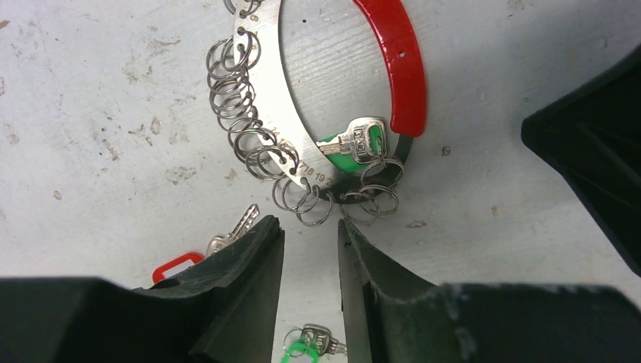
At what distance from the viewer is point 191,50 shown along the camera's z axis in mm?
181

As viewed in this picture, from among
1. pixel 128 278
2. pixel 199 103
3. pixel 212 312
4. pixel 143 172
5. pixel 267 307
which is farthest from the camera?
pixel 128 278

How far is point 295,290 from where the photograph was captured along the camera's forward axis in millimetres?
217

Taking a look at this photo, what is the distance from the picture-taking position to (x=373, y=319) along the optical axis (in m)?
0.062

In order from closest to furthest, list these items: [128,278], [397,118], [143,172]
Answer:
[397,118]
[143,172]
[128,278]

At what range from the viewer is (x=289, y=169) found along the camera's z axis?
0.192 m

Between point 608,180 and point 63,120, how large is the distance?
28.6cm

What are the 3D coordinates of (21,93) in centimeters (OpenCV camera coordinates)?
(-19.3, -6.0, 21.0)

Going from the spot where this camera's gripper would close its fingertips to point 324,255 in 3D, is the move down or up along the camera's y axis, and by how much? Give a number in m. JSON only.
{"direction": "down", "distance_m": 0.027}

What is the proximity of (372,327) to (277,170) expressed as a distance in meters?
0.140

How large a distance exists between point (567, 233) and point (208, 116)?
0.210 m

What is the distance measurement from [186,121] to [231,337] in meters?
0.150

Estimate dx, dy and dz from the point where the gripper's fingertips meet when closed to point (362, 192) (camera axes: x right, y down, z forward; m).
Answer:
(0.030, -0.013, 0.037)

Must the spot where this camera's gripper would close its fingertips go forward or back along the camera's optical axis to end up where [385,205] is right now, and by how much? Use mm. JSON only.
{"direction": "forward", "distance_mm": 38}

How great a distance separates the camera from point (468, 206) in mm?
179

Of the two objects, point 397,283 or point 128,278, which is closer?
point 397,283

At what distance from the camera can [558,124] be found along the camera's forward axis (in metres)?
0.121

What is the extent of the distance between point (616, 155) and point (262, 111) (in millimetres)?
154

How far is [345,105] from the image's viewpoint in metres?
0.175

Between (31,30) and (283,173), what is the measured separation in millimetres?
175

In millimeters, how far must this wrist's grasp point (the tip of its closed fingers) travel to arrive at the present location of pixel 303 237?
57

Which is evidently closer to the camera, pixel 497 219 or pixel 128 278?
pixel 497 219

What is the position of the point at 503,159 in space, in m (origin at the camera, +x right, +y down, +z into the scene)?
(0.096, -0.013, 0.168)

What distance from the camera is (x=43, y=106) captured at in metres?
0.210

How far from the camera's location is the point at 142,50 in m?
0.186

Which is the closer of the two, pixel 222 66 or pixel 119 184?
pixel 222 66

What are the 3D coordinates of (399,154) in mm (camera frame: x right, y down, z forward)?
(43, -17, 176)
